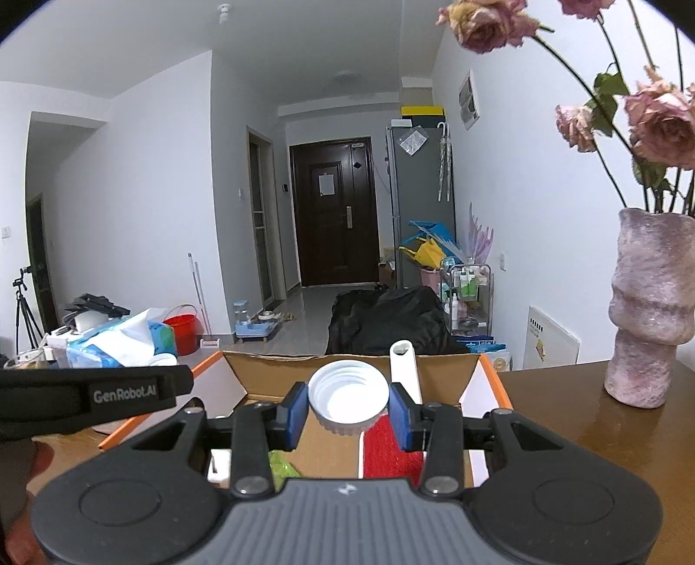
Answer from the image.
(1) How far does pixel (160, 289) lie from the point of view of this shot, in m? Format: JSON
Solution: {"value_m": 2.582}
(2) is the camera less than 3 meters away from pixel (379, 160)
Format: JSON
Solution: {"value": false}
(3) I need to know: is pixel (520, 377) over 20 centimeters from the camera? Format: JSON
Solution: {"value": true}
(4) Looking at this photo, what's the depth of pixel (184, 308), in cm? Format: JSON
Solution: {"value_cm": 261.5}
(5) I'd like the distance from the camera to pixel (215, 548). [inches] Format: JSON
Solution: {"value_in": 1.5}
